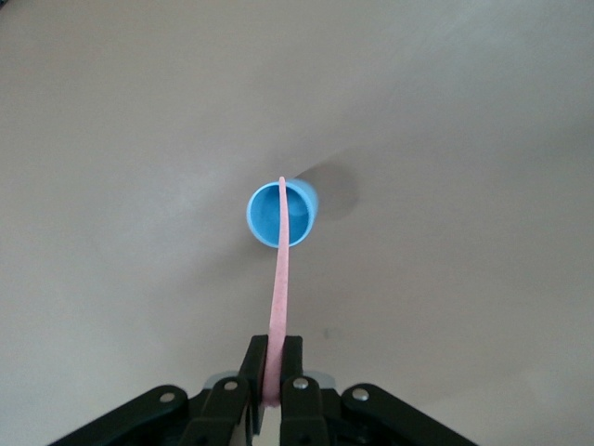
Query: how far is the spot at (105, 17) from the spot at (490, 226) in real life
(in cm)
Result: 61.3 centimetres
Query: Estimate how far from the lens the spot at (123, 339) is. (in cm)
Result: 66.0 centimetres
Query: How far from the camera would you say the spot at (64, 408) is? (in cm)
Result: 74.8 centimetres
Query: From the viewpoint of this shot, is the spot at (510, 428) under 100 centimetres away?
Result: yes
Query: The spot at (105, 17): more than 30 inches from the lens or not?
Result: no
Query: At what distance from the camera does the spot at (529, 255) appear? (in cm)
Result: 47.5 centimetres
